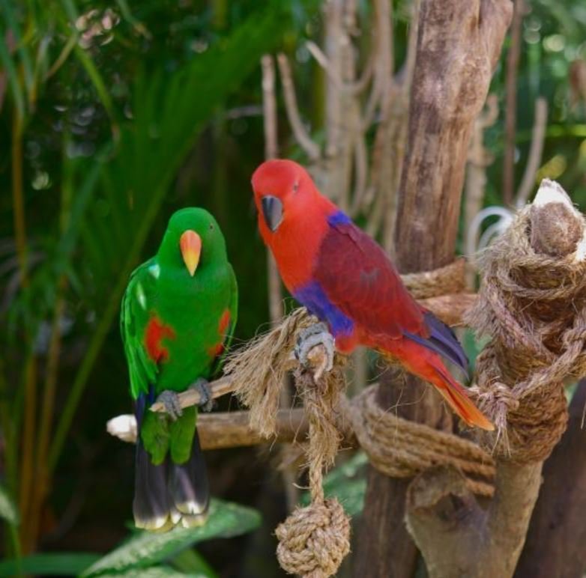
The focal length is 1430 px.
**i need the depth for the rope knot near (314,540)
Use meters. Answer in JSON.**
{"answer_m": 1.486}

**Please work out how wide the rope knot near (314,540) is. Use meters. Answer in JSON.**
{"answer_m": 0.072}

